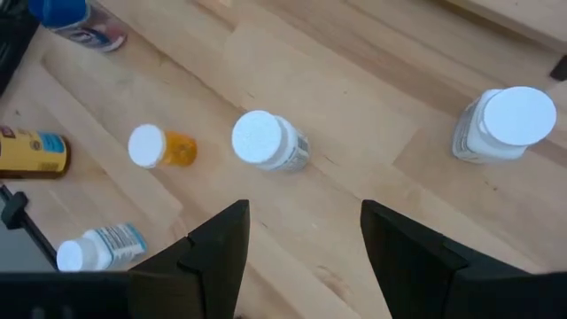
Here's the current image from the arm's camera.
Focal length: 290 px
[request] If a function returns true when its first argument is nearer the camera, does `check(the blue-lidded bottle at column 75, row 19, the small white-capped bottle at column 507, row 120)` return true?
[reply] no
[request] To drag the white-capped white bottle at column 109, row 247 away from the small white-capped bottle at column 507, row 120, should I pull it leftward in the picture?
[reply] yes
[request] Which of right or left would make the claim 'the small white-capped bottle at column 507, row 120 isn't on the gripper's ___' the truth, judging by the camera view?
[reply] left
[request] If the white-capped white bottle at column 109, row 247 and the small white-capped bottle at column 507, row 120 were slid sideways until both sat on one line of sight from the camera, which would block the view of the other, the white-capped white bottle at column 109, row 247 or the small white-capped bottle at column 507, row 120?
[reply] the small white-capped bottle
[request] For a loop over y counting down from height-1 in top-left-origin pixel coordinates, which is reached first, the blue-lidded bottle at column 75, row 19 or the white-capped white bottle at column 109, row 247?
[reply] the white-capped white bottle
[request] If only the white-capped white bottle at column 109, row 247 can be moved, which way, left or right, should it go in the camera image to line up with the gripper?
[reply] right
